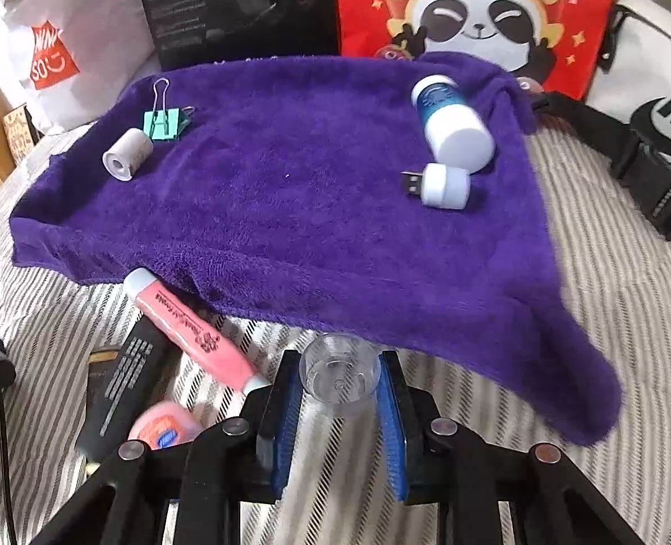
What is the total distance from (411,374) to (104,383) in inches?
5.22

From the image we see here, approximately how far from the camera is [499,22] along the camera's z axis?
0.195 metres

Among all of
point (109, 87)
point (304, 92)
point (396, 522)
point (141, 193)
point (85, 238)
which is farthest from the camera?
point (109, 87)

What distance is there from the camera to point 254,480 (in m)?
0.066

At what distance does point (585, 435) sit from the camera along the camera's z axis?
0.331 ft

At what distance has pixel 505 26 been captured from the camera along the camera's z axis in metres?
0.197

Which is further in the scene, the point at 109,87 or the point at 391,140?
the point at 109,87

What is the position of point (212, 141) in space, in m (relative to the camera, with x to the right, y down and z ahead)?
(-0.093, -0.099, 0.237)

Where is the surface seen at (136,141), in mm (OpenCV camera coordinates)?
(-149, -98, 214)

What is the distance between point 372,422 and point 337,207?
11.1 cm

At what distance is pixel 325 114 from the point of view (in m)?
0.241

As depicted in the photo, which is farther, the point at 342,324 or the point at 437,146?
the point at 437,146

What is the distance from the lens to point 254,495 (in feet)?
0.215

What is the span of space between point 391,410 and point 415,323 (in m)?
0.039

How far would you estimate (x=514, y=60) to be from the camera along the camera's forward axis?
218 mm

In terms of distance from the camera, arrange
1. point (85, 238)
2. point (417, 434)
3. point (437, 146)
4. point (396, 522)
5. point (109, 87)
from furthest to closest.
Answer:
1. point (109, 87)
2. point (437, 146)
3. point (85, 238)
4. point (396, 522)
5. point (417, 434)

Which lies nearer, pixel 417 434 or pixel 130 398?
pixel 417 434

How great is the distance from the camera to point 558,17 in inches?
6.83

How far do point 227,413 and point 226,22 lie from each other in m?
0.334

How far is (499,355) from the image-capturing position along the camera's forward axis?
0.379ft

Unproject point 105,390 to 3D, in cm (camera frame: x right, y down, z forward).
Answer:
(-9.8, 5.0, 11.7)

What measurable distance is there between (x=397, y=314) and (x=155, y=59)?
0.402 metres
